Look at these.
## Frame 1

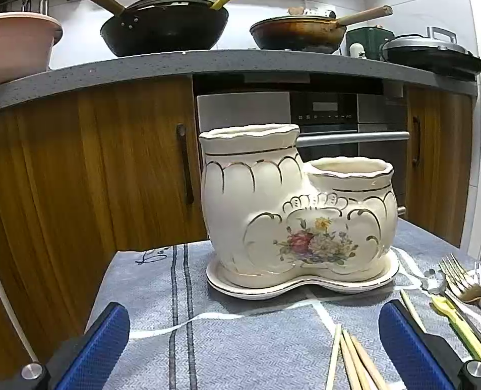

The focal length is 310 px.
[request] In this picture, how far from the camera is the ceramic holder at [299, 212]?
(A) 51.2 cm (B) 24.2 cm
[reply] (B)
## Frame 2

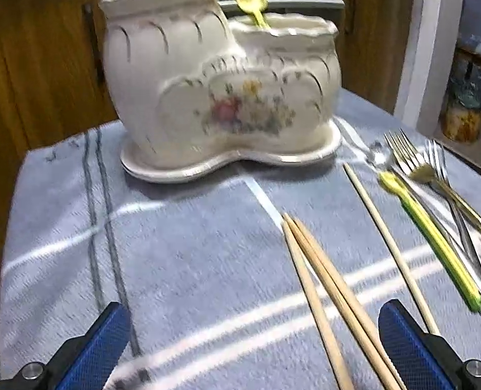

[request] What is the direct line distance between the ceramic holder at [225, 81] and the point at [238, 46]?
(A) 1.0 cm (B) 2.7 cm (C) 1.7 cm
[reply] (B)
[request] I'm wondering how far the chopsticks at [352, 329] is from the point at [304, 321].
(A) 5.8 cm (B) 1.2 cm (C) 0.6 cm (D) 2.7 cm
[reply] (D)
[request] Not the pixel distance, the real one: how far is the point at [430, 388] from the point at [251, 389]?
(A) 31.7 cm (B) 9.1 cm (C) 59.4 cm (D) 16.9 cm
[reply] (B)
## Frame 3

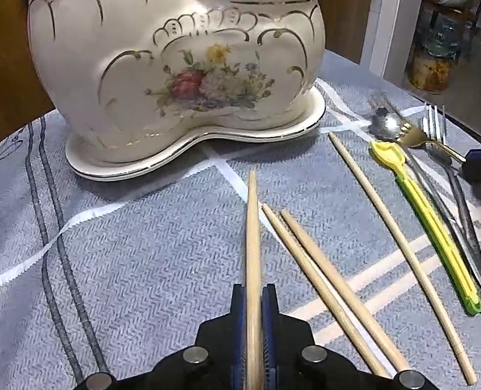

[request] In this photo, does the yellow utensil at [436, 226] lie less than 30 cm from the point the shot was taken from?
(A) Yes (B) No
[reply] (A)
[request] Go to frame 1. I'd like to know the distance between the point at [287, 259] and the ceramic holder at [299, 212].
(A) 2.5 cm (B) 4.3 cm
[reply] (B)
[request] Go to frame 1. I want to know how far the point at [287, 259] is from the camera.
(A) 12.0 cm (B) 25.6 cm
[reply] (B)
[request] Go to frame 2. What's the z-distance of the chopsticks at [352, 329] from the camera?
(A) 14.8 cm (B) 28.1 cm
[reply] (A)
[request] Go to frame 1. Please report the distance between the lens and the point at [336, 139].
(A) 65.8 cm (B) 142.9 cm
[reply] (A)
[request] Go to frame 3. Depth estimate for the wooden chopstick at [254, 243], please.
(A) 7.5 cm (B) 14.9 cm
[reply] (B)
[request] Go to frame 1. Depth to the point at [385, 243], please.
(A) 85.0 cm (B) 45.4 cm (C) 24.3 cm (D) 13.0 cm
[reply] (C)
